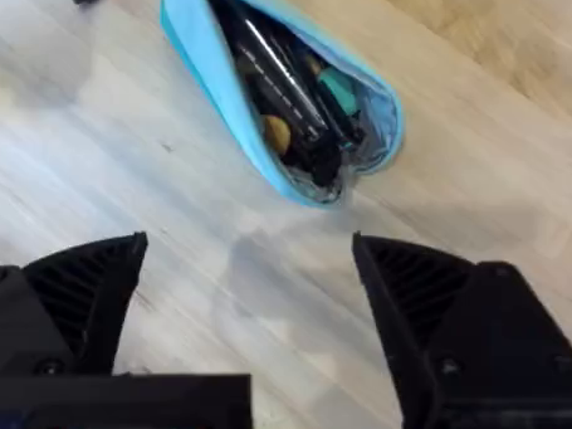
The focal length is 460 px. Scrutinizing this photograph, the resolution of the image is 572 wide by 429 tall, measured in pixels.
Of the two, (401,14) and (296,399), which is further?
(296,399)

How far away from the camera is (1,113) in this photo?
0.415 m

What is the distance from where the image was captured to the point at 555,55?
0.378m

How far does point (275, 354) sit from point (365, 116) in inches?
8.55

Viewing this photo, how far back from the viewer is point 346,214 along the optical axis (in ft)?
1.306

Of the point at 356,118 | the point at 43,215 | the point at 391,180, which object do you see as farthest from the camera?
the point at 43,215

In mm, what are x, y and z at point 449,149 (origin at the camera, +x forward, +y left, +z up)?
(388, -133, 54)

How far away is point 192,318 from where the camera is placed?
41.4 centimetres

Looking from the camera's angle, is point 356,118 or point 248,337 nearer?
point 356,118

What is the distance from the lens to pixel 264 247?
0.405m

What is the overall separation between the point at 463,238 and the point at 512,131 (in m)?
0.094

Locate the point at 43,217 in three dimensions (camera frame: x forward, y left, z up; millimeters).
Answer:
(419, 230, -3)

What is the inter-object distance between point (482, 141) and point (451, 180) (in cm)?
3.9

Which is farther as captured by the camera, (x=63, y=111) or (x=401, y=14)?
(x=63, y=111)

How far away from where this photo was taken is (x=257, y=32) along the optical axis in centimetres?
35.3

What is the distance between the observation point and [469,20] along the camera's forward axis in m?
0.380

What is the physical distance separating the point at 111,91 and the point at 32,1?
0.116 m

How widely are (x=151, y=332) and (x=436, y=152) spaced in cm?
29.6

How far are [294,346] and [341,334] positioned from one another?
42 mm

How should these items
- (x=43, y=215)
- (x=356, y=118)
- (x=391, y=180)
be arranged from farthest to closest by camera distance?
(x=43, y=215)
(x=391, y=180)
(x=356, y=118)

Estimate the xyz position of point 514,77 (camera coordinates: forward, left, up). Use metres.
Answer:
(0.381, -0.181, 0.110)

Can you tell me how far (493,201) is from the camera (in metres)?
0.389

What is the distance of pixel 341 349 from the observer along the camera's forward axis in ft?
1.332
